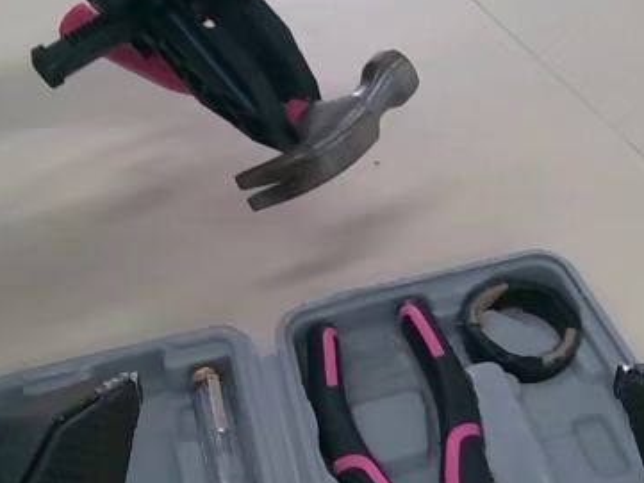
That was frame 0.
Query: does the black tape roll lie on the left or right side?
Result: Right
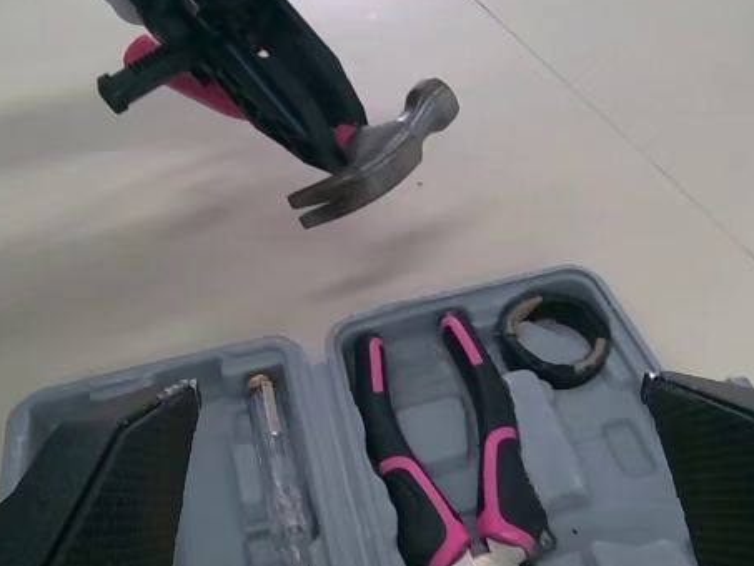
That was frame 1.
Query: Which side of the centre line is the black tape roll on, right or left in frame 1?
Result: Right
